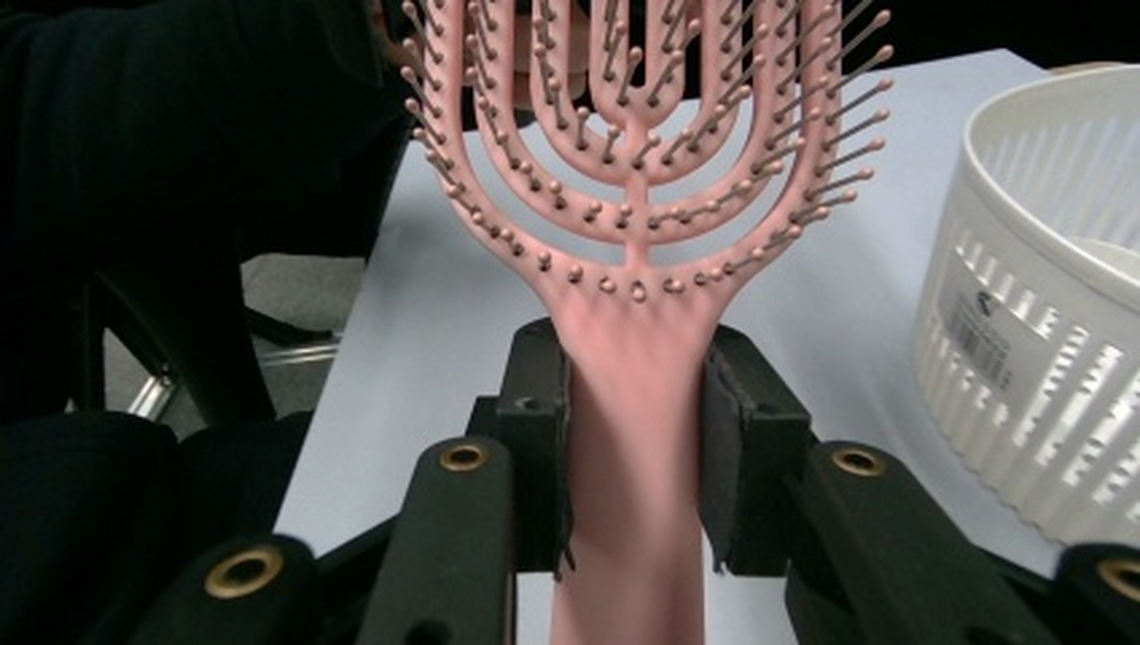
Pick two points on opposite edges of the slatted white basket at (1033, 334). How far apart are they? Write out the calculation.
True span ≈ 15.9 cm
Opposite edges: (1027, 84), (1027, 520)
Span in pixels = 520 − 84 = 436 px
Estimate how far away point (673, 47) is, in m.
0.08
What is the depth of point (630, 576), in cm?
7.9
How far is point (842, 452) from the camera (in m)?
0.07
